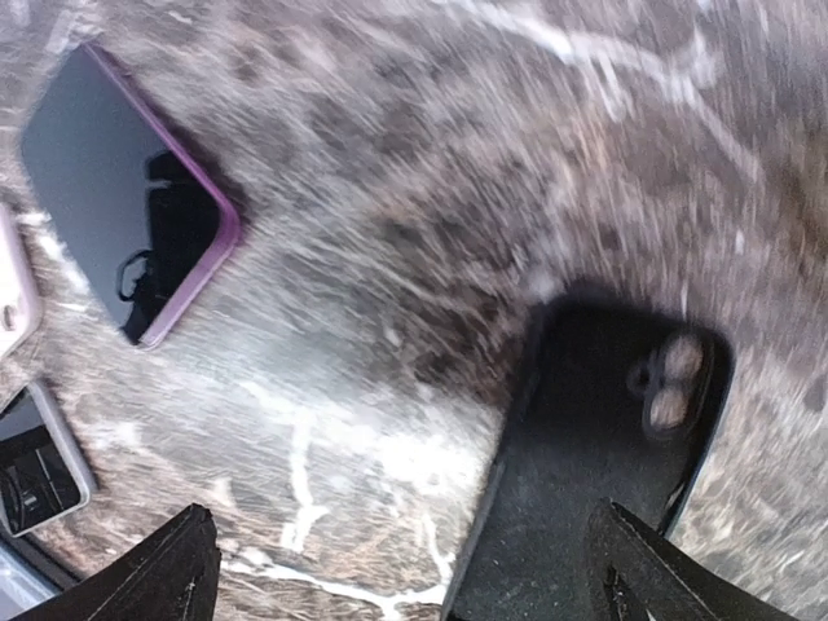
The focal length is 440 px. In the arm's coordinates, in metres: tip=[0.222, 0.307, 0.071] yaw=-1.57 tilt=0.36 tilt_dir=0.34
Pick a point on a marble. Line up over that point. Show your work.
Marble: pixel (432, 162)
Spot straight below the gripper: (424, 442)
Offset right in the picture ≈ 0.003 m
Offset up in the picture ≈ 0.095 m
Picture right, in the arm's axes = (cos(yaw), sin(yaw)) = (cos(-1.57), sin(-1.57)) = (0.001, -1.000)
Picture up, in the arm's axes = (-sin(yaw), cos(yaw)) = (1.000, 0.001)
Move = offset right × picture right + offset up × picture up = 0.003 × (0.001, -1.000) + 0.095 × (1.000, 0.001) = (0.095, -0.003) m
New position = tip + move = (0.222, 0.307) + (0.095, -0.003) = (0.317, 0.304) m
Distance to move = √(0.095² + (-0.003)²) = 0.095 m
Lined up to begin with (within 0.02 m)? 0.095 ≥ 0.02, so no
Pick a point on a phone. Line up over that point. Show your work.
Phone: pixel (145, 225)
Spot straight below the gripper: (424, 442)
Offset right in the picture ≈ -0.105 m
Offset up in the picture ≈ 0.079 m
Picture right, in the arm's axes = (cos(yaw), sin(yaw)) = (cos(-1.57), sin(-1.57)) = (0.001, -1.000)
Picture up, in the arm's axes = (-sin(yaw), cos(yaw)) = (1.000, 0.001)
Move = offset right × picture right + offset up × picture up = -0.105 × (0.001, -1.000) + 0.079 × (1.000, 0.001) = (0.079, 0.105) m
New position = tip + move = (0.222, 0.307) + (0.079, 0.105) = (0.301, 0.412) m
Distance to move = √(0.079² + 0.105²) = 0.131 m
Lined up to begin with (within 0.02 m)? 0.131 ≥ 0.02, so no
